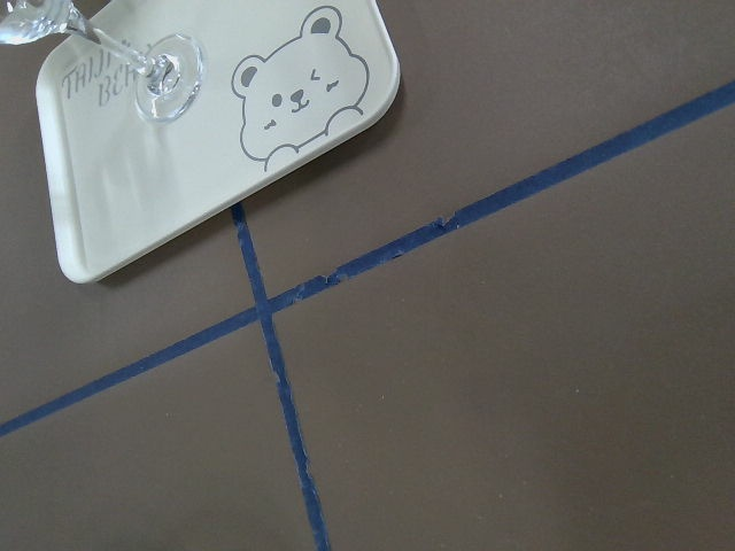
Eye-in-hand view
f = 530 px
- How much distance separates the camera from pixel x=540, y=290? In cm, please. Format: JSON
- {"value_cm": 27.3}
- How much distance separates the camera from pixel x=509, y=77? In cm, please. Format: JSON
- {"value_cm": 29.6}
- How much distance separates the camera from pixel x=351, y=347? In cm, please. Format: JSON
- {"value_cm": 31.6}
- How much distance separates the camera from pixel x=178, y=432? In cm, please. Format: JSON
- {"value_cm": 36.5}
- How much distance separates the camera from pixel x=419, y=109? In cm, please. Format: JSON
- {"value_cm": 31.7}
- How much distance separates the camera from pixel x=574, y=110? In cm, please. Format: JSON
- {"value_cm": 27.8}
